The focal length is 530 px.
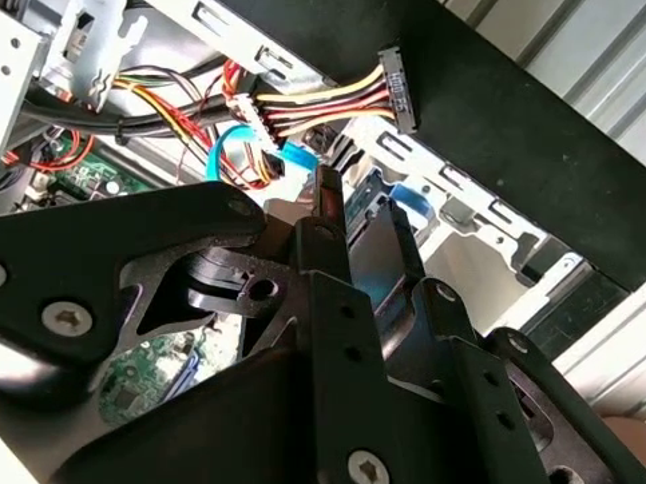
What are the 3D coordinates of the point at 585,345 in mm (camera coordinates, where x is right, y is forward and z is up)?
(210, 419, -83)

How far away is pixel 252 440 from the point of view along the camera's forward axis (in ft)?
0.226

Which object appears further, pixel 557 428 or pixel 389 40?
pixel 389 40

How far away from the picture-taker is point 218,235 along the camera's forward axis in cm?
10.2

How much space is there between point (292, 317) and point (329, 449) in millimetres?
34

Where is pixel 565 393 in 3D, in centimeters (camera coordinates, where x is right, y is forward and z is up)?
(5.2, 11.2, -3.3)

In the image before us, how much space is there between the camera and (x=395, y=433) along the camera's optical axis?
0.236ft

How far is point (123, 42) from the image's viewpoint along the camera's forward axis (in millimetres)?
269

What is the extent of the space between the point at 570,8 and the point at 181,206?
0.300 meters

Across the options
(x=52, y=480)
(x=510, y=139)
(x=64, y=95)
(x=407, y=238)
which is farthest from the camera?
(x=64, y=95)

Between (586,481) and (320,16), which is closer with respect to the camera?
(586,481)

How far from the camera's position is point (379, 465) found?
0.216ft

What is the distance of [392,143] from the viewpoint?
176 millimetres

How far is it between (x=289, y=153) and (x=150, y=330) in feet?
0.493

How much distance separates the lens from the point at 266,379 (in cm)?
8.0

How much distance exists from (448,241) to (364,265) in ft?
0.646

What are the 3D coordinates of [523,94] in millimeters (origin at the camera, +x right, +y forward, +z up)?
(61, 161, 45)

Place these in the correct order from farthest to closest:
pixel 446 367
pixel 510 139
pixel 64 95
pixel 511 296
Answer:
pixel 64 95
pixel 511 296
pixel 510 139
pixel 446 367

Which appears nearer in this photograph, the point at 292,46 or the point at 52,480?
the point at 52,480

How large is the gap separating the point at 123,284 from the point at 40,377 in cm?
2.2

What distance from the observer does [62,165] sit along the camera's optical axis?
0.322 meters

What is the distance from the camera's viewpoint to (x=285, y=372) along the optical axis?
8.2cm
